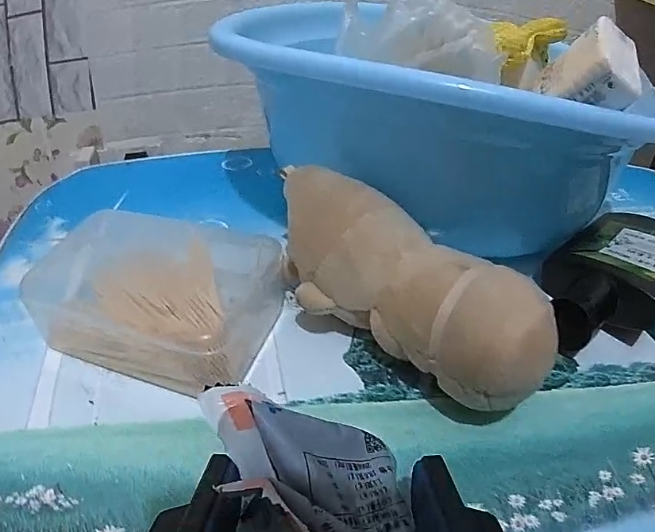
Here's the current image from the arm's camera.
**Question:** How much farther from the camera is the surface at x=547, y=56 than the surface at x=298, y=70?
a. 3 inches b. 1 inch
**Answer:** a.

**Question:** Roughly how far is the surface at x=298, y=70 from the surface at x=100, y=506 in the actual scene?
a. 6 inches b. 45 inches c. 12 inches d. 23 inches
**Answer:** a.

**Question:** At what distance from the camera does the surface at x=100, y=506 appear?
a. 8 inches b. 5 inches
**Answer:** b.

**Question:** How far apart are the surface at x=591, y=55 and the surface at x=69, y=496 in real space, point to point?
a. 18 inches b. 9 inches
**Answer:** b.

